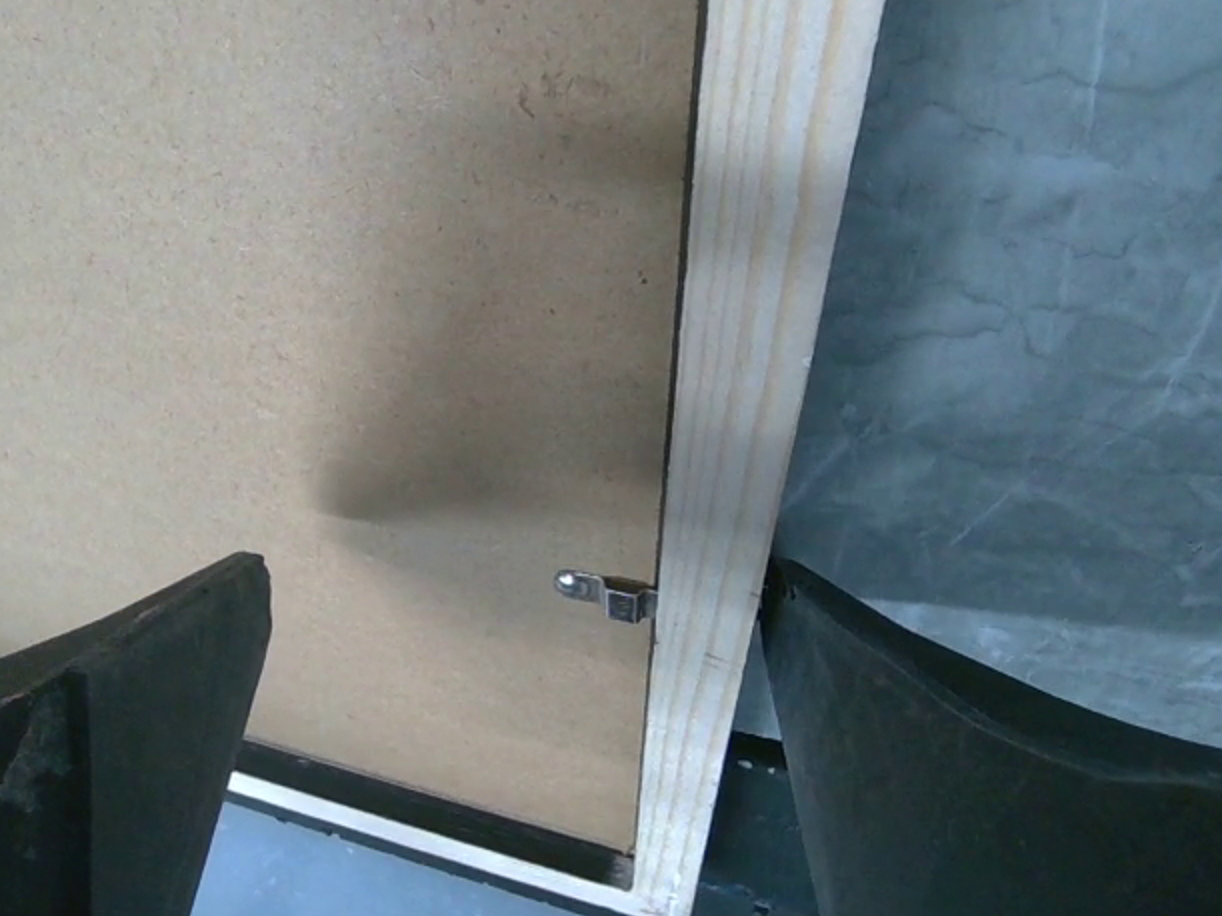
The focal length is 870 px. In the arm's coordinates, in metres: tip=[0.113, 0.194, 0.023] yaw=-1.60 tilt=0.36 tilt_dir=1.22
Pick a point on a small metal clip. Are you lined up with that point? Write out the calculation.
Small metal clip: pixel (619, 595)
Spot straight below the gripper: (524, 542)
Error right in the picture ~ 0.017 m
Error up in the picture ~ -0.007 m
Picture right, in the arm's axes = (cos(yaw), sin(yaw)) = (cos(-1.60), sin(-1.60)) = (-0.029, -1.000)
Picture up, in the arm's axes = (-sin(yaw), cos(yaw)) = (1.000, -0.029)
Move = error right * picture right + error up * picture up = 0.017 * (-0.029, -1.000) + (-0.007) * (1.000, -0.029) = (-0.007, -0.017) m
Goal = tip + move = (0.113, 0.194) + (-0.007, -0.017) = (0.106, 0.177) m
Length of the move = sqrt((-0.007)**2 + (-0.017)**2) = 0.018 m
Lined up (within 0.02 m)? 0.018 < 0.02, so yes
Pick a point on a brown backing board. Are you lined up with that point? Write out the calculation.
Brown backing board: pixel (177, 275)
Spot straight below the gripper: (524, 542)
Error right in the picture ~ -0.058 m
Error up in the picture ~ 0.043 m
Picture right, in the arm's axes = (cos(yaw), sin(yaw)) = (cos(-1.60), sin(-1.60)) = (-0.029, -1.000)
Picture up, in the arm's axes = (-sin(yaw), cos(yaw)) = (1.000, -0.029)
Move = error right * picture right + error up * picture up = -0.058 * (-0.029, -1.000) + 0.043 * (1.000, -0.029) = (0.045, 0.057) m
Goal = tip + move = (0.113, 0.194) + (0.045, 0.057) = (0.158, 0.251) m
Length of the move = sqrt(0.045**2 + 0.057**2) = 0.073 m
Lined up (within 0.02 m)? 0.073 >= 0.02, so no
